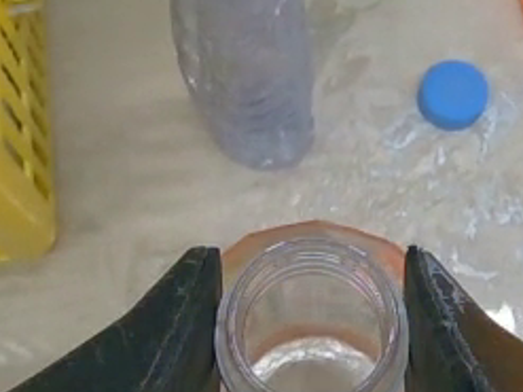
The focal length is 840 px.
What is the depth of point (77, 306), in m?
0.369
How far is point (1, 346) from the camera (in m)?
0.363
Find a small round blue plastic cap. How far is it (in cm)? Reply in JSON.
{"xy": [454, 92], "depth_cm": 39.5}
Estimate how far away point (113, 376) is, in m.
0.089
